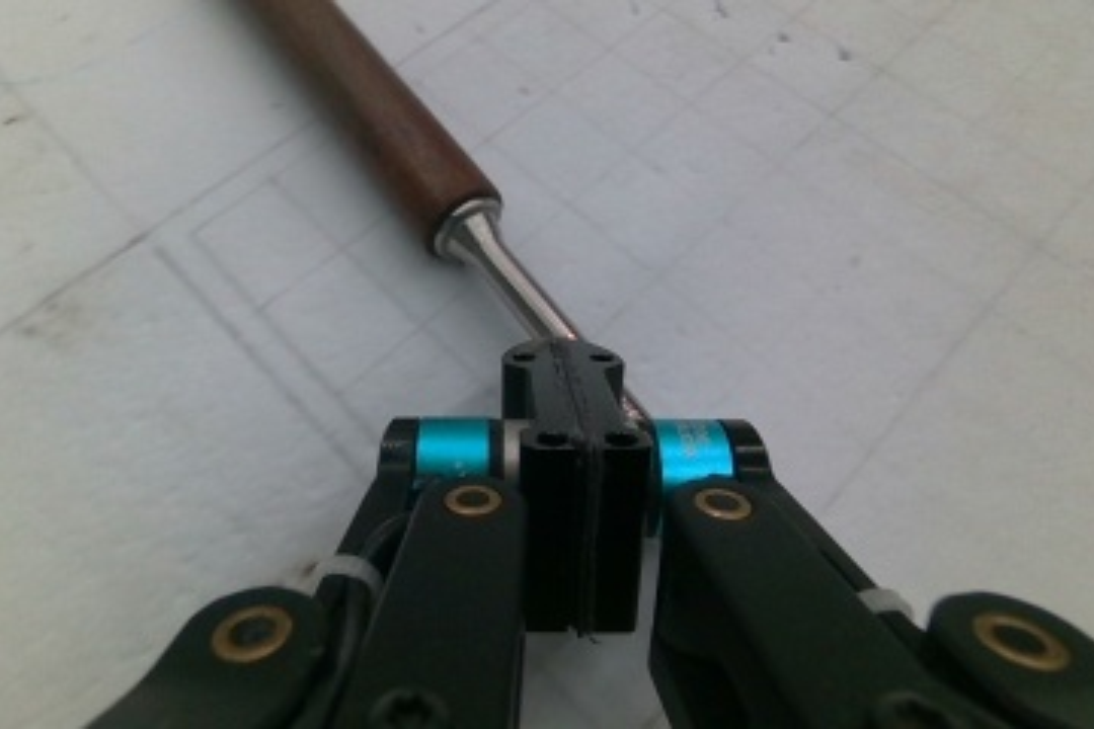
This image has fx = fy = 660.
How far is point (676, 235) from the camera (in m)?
0.129
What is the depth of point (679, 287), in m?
0.124
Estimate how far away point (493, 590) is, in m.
0.057
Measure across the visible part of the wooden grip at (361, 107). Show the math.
Actual span: about 1.5 cm
Endpoints: (341, 123), (399, 79)
Span in pixels = sqrt((399 - 341)^2 + (123 - 79)^2) = 73 px
